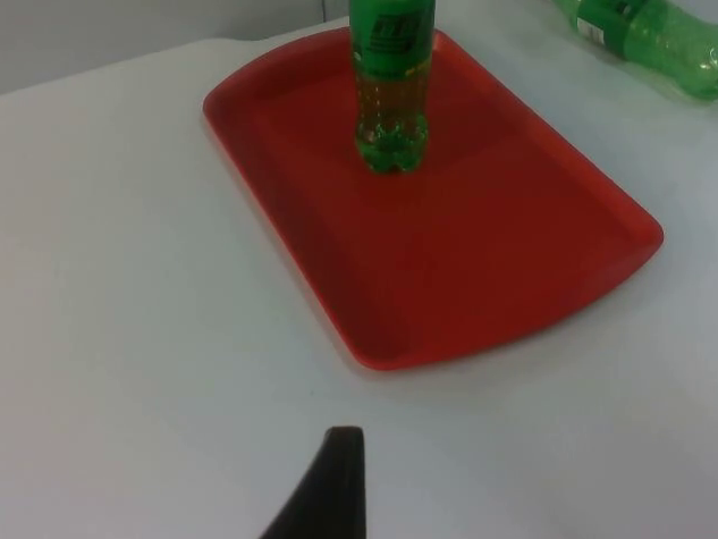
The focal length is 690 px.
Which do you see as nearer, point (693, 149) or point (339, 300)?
point (339, 300)

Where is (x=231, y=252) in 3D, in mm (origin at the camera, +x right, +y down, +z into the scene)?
(-97, -13, 535)

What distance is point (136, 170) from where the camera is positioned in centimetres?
60.1

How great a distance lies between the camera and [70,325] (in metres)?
0.49

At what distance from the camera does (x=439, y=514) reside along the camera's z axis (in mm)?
395

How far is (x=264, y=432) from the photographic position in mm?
432

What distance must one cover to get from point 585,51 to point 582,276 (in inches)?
12.00

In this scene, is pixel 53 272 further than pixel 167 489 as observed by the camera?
Yes

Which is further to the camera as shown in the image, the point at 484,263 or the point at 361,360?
the point at 484,263

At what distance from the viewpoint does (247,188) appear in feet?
1.91

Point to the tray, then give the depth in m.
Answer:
(449,258), 0.521 m

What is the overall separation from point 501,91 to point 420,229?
0.608 feet

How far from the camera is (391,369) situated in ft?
1.45

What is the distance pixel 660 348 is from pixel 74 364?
1.288 ft

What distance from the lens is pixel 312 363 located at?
46.5 centimetres

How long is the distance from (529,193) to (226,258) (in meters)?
0.25

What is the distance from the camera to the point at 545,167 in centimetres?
58.5

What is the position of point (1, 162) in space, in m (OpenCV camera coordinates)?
(-0.309, -0.092, 0.613)
